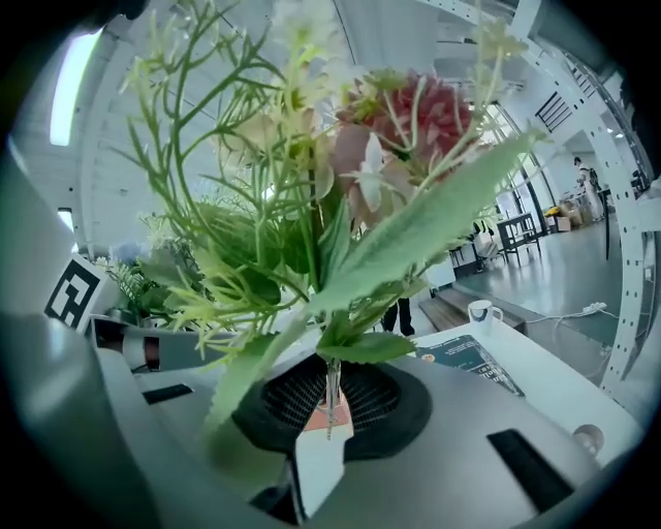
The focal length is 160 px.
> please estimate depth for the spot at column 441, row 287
Estimated at 99.0 inches.
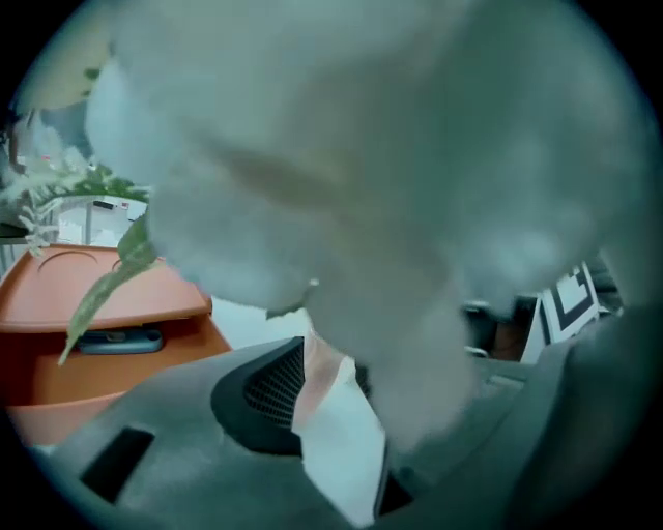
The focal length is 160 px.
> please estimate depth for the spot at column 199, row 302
Estimated at 5.7 inches.
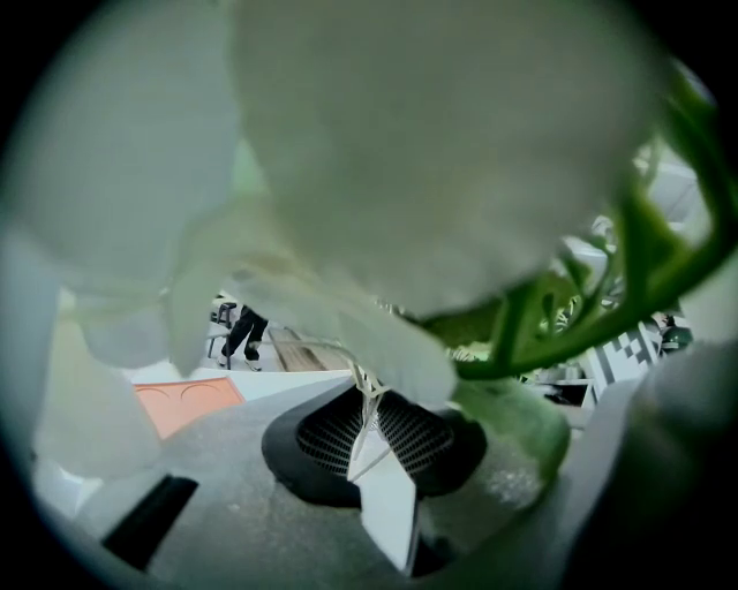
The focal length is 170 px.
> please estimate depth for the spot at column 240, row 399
Estimated at 10.2 inches.
